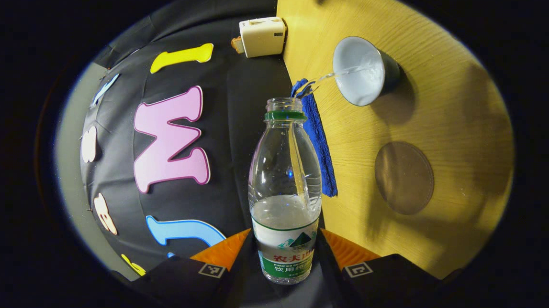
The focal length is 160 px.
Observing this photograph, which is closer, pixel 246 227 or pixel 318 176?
pixel 318 176

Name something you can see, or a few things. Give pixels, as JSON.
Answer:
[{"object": "teacup", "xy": [360, 72]}, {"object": "desk", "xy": [434, 44]}, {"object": "round coaster", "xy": [404, 177]}]

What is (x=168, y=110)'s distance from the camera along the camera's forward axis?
406 millimetres

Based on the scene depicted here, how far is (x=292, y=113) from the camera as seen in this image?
98 mm

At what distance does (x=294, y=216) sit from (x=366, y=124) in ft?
0.59

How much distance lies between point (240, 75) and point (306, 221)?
21.80 inches

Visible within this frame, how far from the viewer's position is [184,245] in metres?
0.35

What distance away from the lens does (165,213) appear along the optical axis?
1.195 feet

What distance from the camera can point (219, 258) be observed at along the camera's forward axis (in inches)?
2.99

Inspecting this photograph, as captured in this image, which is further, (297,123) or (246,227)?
(246,227)

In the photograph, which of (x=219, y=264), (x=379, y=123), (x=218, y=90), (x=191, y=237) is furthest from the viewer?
(x=218, y=90)

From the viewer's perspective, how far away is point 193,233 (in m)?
0.36

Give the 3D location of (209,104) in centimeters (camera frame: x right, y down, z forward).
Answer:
(-20.9, -18.1, 44.0)

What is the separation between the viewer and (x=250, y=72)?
482 mm

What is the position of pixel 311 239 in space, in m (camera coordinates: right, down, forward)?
(0.029, 0.076, 0.100)

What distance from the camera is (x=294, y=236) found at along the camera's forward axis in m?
0.09

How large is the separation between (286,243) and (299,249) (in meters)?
0.01

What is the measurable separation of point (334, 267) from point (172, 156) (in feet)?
1.59
